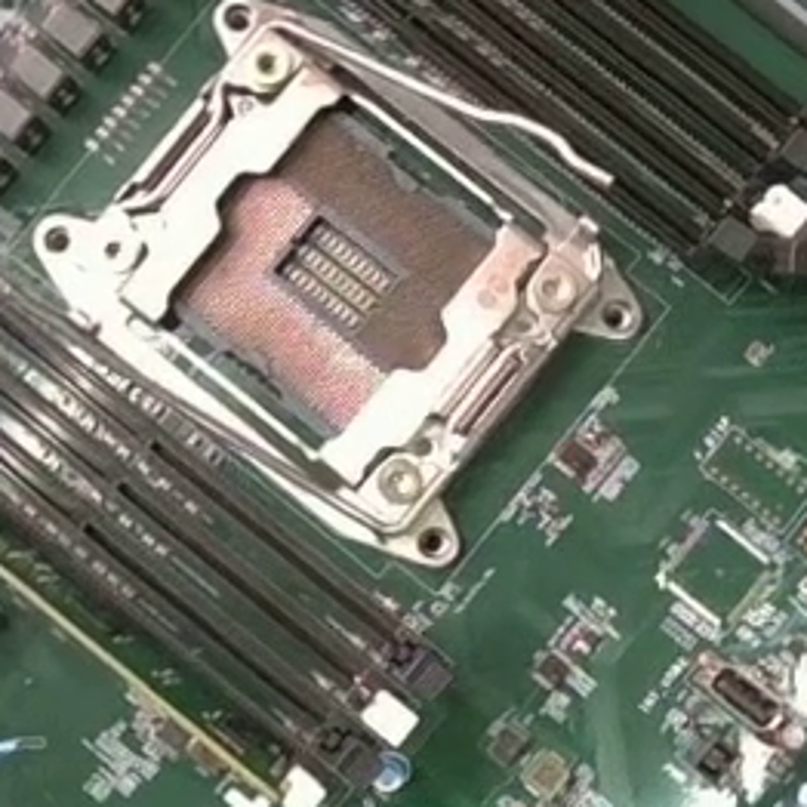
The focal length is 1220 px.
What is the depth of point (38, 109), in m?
0.24
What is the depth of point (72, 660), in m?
0.24
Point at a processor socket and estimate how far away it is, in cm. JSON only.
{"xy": [324, 266], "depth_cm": 23.5}
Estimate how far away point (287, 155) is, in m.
0.23
